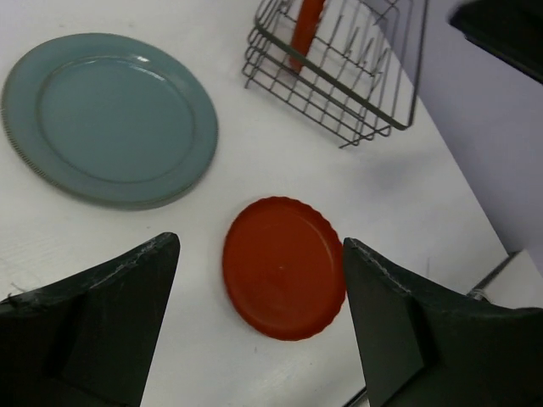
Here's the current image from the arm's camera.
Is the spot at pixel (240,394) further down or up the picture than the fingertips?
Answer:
down
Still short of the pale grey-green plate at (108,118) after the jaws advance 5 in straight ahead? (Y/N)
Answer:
Y
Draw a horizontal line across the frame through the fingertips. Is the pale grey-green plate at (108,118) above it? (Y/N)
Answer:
Y
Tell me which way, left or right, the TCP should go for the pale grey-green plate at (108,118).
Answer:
left
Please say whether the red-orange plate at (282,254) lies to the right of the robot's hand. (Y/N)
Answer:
Y
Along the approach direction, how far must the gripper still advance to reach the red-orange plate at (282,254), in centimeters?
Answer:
13.7
